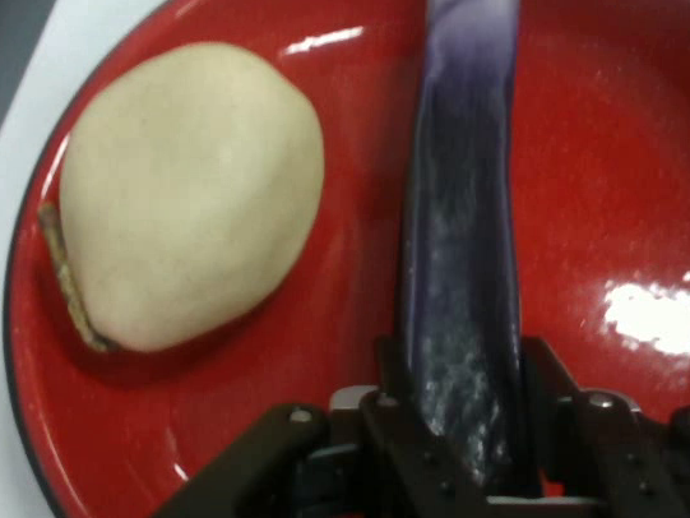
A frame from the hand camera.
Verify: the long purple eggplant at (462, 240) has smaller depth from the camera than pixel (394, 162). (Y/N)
Y.

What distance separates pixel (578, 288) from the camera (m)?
About 0.242 m.

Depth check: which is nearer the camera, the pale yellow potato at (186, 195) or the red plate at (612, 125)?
The pale yellow potato.

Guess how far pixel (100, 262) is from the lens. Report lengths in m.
About 0.204 m.

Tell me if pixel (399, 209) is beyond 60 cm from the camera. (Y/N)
N.

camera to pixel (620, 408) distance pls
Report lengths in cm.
About 13.3 cm.

